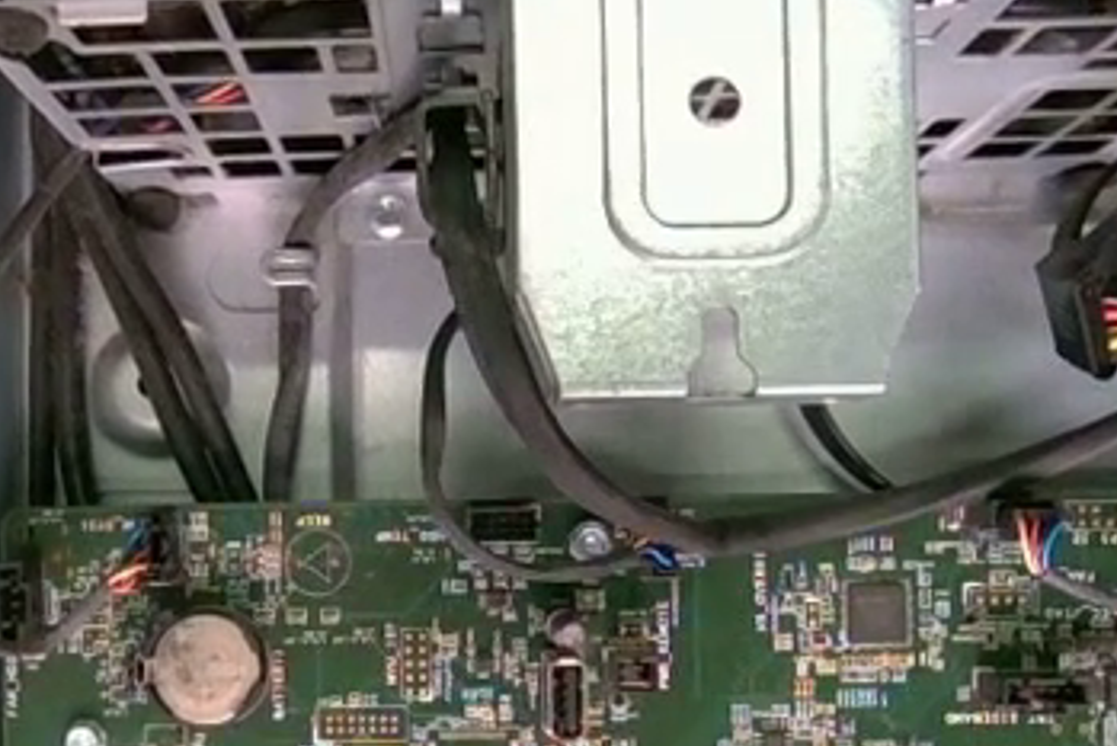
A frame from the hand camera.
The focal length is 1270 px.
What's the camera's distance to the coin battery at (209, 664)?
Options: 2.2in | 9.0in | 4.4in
9.0in
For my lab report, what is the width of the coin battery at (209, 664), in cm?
2.2cm
